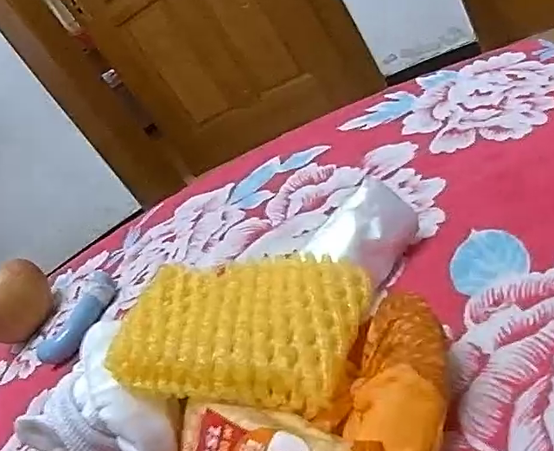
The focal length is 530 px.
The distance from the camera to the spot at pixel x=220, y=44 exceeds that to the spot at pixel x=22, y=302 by 1580 millimetres.
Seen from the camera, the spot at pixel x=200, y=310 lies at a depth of 176 millimetres.
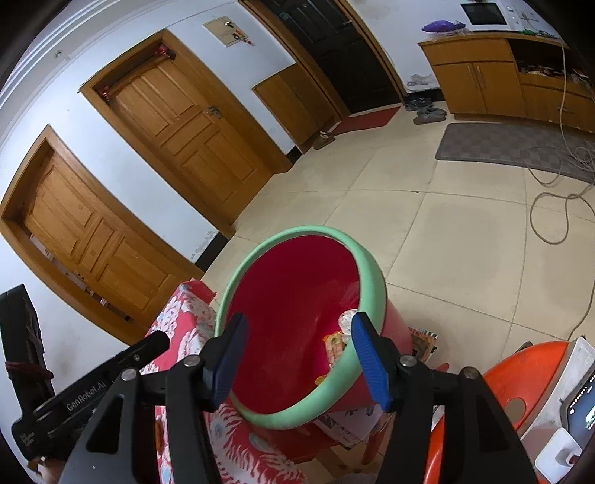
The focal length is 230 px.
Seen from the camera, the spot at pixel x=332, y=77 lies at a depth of 1947 millimetres.
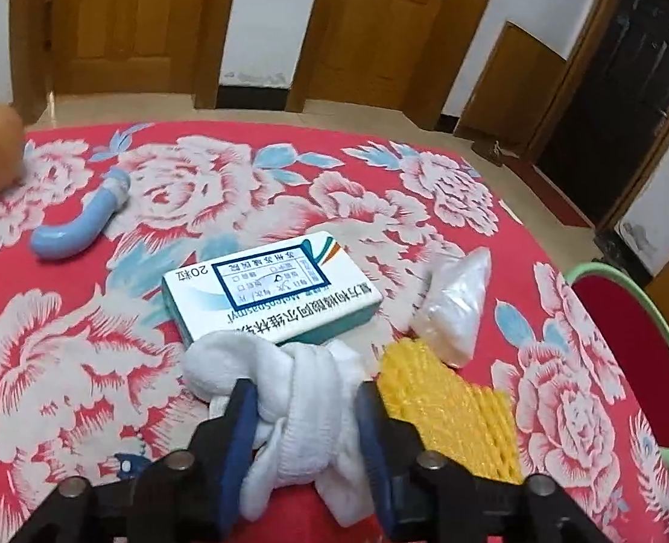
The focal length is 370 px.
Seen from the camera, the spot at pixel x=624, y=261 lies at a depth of 1826 millimetres.
